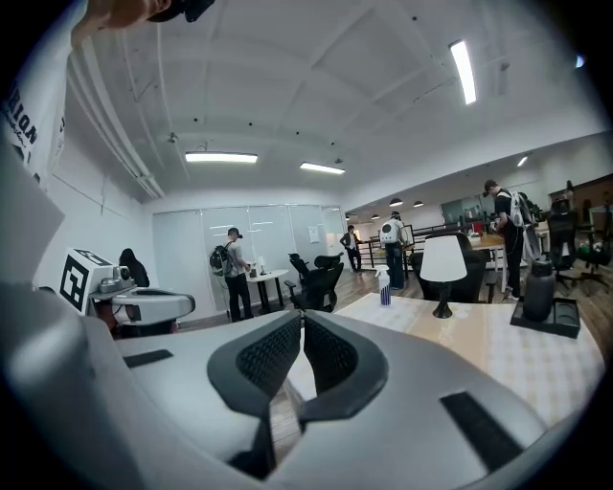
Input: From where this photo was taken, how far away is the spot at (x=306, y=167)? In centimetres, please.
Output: ~286 centimetres.
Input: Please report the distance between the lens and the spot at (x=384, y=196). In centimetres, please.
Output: ~352 centimetres.
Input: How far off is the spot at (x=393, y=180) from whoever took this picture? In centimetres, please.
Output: ~322 centimetres.
